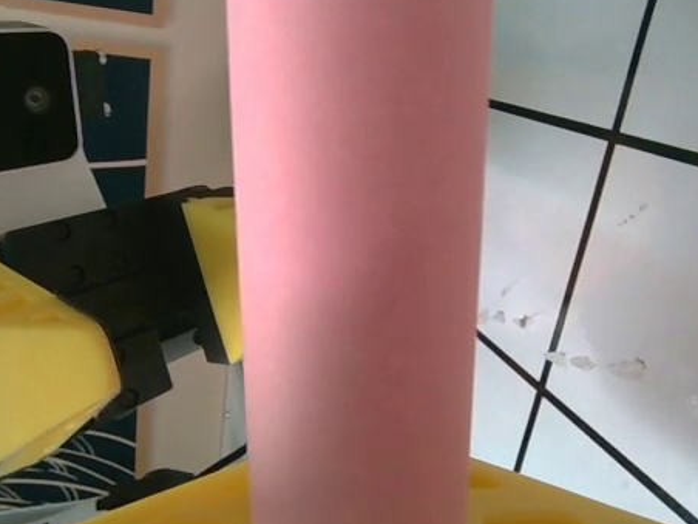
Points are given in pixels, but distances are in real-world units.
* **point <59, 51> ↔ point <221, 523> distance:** 17.6 centimeters
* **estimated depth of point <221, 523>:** 6.9 centimeters
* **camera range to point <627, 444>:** 20.3 centimeters
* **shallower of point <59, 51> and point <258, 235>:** point <258, 235>
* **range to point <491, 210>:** 27.2 centimeters
